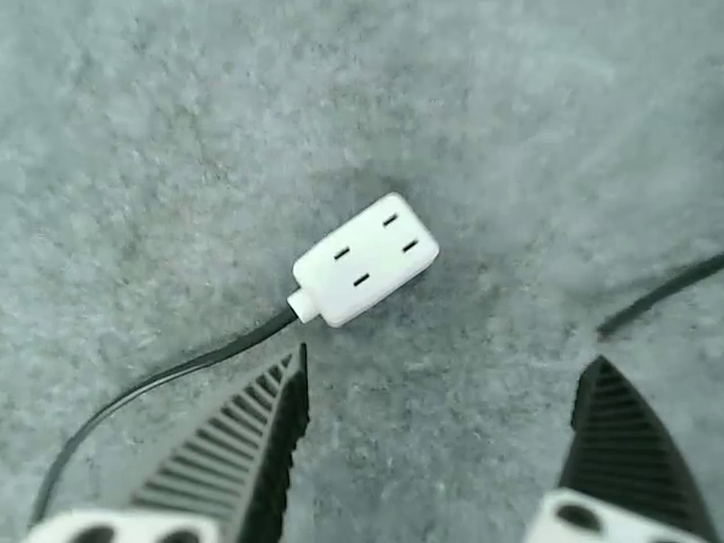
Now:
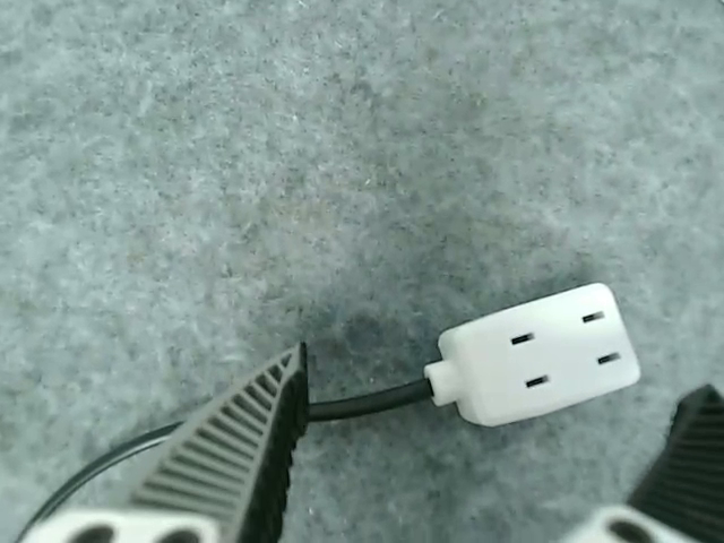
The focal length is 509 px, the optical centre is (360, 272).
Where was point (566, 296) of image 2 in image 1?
[367, 212]
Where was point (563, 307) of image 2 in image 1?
[366, 220]
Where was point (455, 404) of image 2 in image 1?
[320, 316]
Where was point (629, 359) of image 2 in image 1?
[427, 240]
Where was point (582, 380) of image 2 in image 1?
[394, 268]
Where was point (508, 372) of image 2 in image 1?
[338, 281]
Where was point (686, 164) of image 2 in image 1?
[449, 79]
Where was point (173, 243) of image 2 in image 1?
[75, 276]
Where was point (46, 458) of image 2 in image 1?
[38, 458]
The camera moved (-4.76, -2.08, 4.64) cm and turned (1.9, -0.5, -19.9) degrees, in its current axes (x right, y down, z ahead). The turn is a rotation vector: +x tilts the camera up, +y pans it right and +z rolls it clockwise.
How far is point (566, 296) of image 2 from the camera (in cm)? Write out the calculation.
In image 1: (367, 212)
Lens distortion: small
Corrected for the turn = (367, 212) rotated by (-1.9, 0.5, 19.9) degrees = (388, 235)
Parallax in x = 388 - 566 = -178 px
Pixels from centre = 388 - 360 = 28 px
Depth = (focal length * move right - pixels from centre * move ahead) / parallax = (509 * (-4.76) - 28 * 4.64) / (-178) = (-2422.84 - 129.92) / (-178) = -2552.76 / (-178) = 14.3 cm
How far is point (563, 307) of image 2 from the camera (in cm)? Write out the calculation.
In image 1: (366, 220)
Lens distortion: small
Corrected for the turn = (366, 220) rotated by (-1.9, 0.5, 19.9) degrees = (385, 243)
Parallax in x = 385 - 563 = -178 px
Pixels from centre = 385 - 360 = 25 px
Depth = (focal length * move right - pixels from centre * move ahead) / parallax = (509 * (-4.76) - 25 * 4.64) / (-178) = (-2422.84 - 116) / (-178) = -2538.84 / (-178) = 14.3 cm
